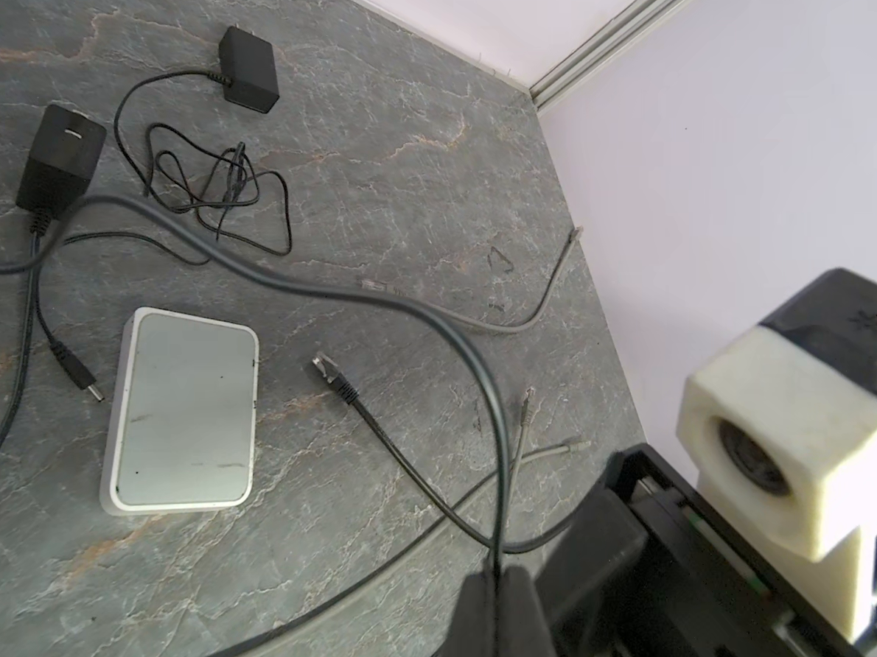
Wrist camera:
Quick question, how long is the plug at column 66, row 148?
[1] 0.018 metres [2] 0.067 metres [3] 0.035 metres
2
